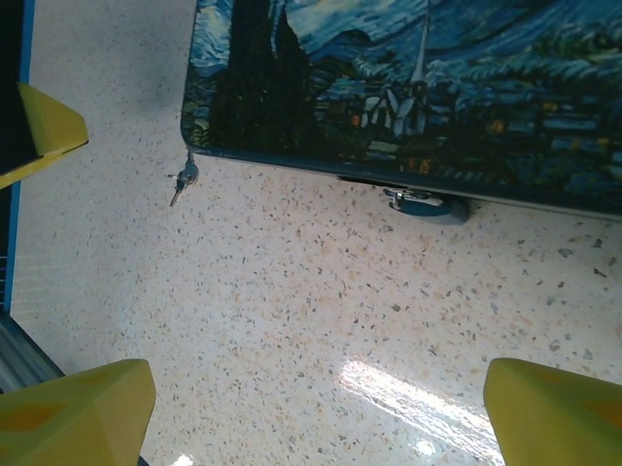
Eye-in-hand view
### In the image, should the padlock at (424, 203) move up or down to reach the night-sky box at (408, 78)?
up

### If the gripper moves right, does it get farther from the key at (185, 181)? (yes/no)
Yes

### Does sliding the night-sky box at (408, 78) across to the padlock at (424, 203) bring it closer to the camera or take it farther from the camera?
farther

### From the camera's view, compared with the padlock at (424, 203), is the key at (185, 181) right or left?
left

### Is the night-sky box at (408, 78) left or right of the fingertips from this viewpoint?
right

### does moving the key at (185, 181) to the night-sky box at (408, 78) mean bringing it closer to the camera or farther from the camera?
closer

